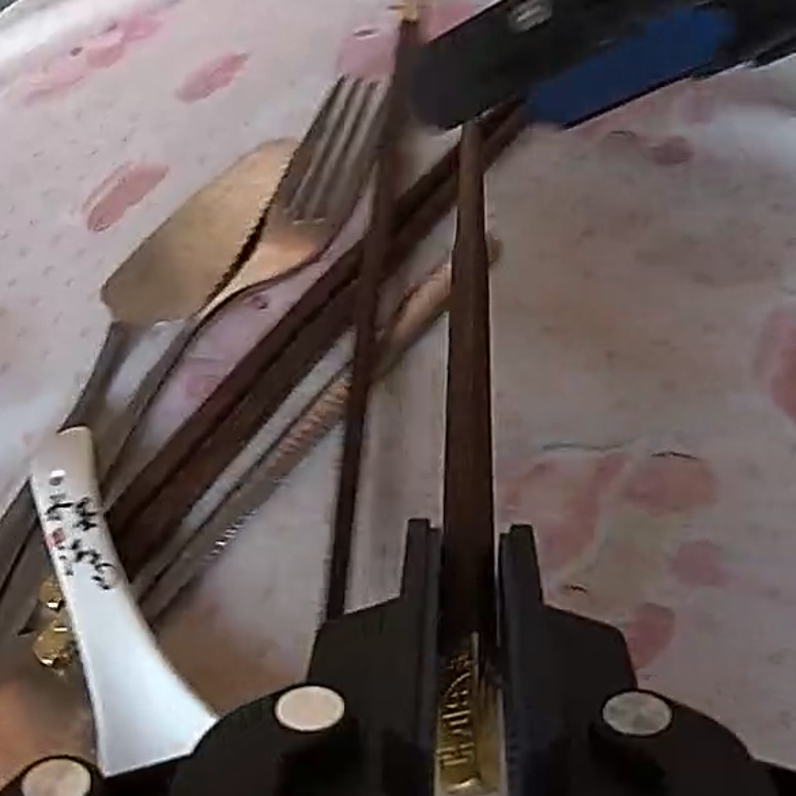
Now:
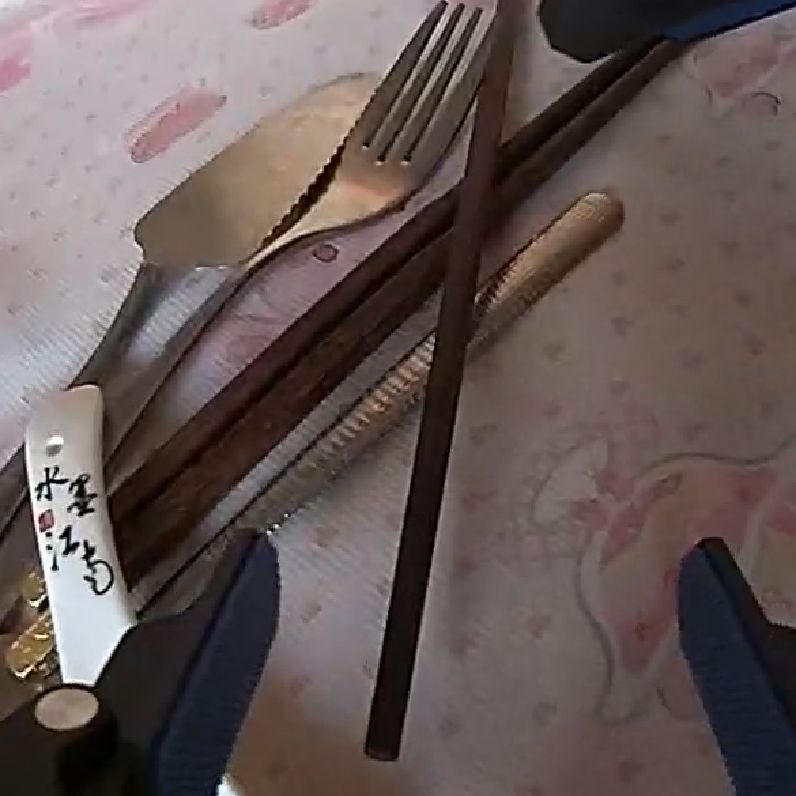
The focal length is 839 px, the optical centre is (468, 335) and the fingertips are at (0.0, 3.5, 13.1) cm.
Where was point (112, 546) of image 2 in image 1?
[113, 551]
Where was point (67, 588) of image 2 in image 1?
[80, 588]
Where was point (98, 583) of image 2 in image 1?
[105, 581]
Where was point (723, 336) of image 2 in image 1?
[583, 347]
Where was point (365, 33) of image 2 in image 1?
[284, 101]
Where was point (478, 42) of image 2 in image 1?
[375, 109]
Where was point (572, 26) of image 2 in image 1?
[435, 97]
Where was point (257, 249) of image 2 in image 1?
[205, 303]
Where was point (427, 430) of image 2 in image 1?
[349, 442]
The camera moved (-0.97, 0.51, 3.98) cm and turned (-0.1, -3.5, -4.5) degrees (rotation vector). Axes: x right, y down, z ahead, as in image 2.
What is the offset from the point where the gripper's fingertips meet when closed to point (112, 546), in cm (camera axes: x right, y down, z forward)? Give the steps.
Same point in image 1: (113, 551)
Lens distortion: too large to triangulate
Depth by eye ≈ 12.7 cm
Right of the camera ≈ -5.9 cm
Down from the camera ≈ 3.5 cm
Offset = (right, down, depth) − fingertips = (-5.9, 3.5, 12.7) − (0.0, 3.5, 13.1) = (-5.9, 0.0, -0.4) cm
Between the fingers? no
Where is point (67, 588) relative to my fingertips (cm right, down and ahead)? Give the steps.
Same point in image 1: (80, 588)
Lens distortion: too large to triangulate
Depth by eye ≈ 12.2 cm
Right of the camera ≈ -6.6 cm
Down from the camera ≈ 4.2 cm
Offset = (right, down, depth) − fingertips = (-6.6, 4.2, 12.2) − (0.0, 3.5, 13.1) = (-6.6, 0.7, -0.9) cm
Between the fingers? no
